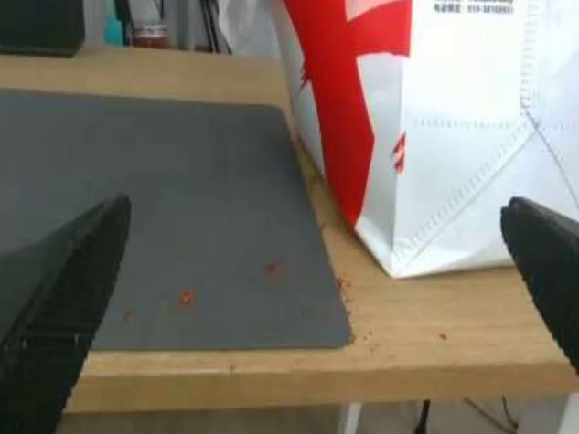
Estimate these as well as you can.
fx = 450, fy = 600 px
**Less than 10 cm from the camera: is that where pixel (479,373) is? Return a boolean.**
false

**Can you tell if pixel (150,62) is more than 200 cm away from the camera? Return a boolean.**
false

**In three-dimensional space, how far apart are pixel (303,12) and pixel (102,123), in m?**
0.294 m

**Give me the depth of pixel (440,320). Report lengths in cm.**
32.1 cm

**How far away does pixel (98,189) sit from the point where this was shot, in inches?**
16.2 in

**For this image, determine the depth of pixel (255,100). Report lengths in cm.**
67.5 cm

